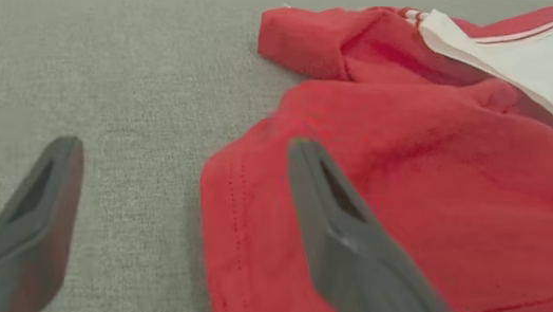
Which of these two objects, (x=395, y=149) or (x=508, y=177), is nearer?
(x=395, y=149)

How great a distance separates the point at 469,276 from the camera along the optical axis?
0.209m

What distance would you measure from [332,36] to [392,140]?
3.53 inches

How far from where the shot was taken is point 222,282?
184mm

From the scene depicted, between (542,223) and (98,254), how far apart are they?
0.182m

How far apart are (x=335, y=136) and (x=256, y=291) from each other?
0.072m

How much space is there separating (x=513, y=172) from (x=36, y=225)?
0.771 ft

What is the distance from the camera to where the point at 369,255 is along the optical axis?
0.270ft

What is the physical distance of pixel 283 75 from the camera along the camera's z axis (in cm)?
32.0

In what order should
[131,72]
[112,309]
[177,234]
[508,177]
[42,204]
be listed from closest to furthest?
[42,204] → [112,309] → [177,234] → [508,177] → [131,72]

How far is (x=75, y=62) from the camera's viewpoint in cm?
29.1

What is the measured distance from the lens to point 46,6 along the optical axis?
1.148 ft

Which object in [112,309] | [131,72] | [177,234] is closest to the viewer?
[112,309]

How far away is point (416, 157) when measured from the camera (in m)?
0.234

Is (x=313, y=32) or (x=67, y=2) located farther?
(x=67, y=2)

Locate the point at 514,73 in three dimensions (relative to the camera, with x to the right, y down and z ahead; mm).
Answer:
(131, -47, 316)

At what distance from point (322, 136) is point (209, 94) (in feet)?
0.308

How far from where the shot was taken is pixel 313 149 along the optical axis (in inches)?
4.19

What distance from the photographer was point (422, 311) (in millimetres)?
75

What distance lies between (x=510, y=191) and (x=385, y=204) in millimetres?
77

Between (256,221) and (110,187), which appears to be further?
(110,187)

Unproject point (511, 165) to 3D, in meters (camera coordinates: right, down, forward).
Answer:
(0.105, 0.004, 0.259)

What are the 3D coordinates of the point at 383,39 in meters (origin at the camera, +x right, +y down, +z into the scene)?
(0.062, -0.069, 0.318)
